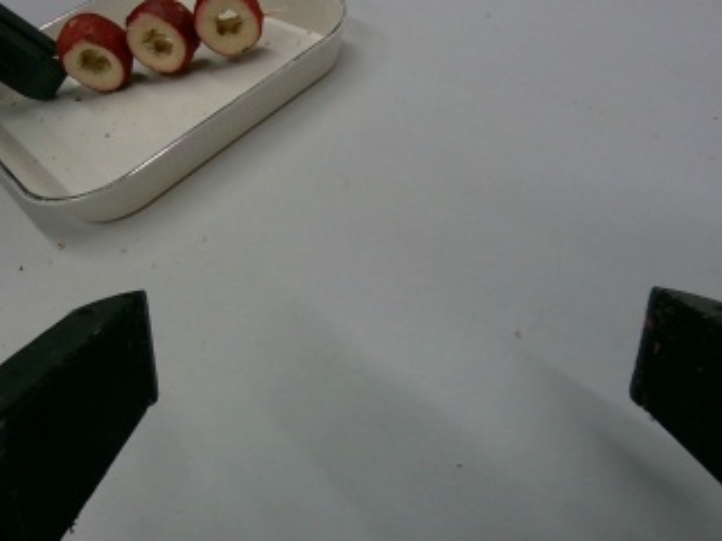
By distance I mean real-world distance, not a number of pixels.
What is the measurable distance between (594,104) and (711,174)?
0.149 feet

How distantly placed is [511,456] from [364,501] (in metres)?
0.03

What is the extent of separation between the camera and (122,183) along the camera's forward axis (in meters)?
0.16

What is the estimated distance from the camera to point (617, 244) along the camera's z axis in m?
0.14

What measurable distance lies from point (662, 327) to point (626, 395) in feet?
0.13

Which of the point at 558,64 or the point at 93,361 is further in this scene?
the point at 558,64

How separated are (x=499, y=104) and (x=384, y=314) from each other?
98mm

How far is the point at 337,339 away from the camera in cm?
13.3

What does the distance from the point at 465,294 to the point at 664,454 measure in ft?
0.19

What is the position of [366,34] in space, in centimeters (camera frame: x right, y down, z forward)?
(0.3, -10.9, 22.6)

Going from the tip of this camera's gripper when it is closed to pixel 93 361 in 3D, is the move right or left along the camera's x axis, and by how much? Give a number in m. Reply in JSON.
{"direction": "left", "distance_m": 0.045}

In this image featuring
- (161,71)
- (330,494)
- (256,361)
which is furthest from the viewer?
(161,71)

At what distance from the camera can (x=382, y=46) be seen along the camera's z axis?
218mm

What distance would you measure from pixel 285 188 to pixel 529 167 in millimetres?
82

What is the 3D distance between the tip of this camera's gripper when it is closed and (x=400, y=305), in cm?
2.5

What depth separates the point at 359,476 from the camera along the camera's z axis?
0.365ft

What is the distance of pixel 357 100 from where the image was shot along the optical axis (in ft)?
0.65

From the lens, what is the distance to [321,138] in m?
0.19

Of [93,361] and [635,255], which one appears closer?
[93,361]

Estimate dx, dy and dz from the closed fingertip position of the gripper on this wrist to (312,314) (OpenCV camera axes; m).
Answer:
(-0.019, 0.006, 0.027)

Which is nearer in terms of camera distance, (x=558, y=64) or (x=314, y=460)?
(x=314, y=460)

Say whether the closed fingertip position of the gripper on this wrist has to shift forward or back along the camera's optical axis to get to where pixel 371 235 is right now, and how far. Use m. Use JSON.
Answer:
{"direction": "forward", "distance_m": 0.041}

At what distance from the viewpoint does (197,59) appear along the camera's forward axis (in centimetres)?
23.0

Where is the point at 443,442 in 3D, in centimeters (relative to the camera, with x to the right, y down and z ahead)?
(1.9, 4.0, 11.3)

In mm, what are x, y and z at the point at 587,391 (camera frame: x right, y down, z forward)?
(53, 28, 116)

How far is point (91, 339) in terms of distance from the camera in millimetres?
71

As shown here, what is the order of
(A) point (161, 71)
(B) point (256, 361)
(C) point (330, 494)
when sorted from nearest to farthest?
(C) point (330, 494), (B) point (256, 361), (A) point (161, 71)
